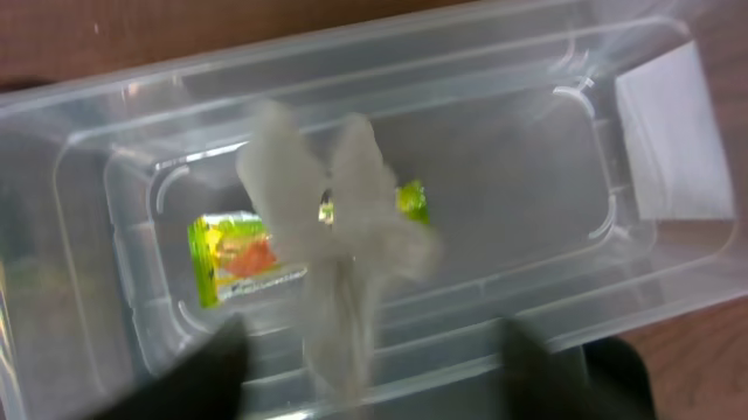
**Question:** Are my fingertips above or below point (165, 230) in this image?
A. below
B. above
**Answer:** A.

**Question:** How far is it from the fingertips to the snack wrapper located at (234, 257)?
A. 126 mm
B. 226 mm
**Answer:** A.

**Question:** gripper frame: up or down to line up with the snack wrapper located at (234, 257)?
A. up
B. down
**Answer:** B.

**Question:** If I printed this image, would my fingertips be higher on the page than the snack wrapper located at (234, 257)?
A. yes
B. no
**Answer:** B.

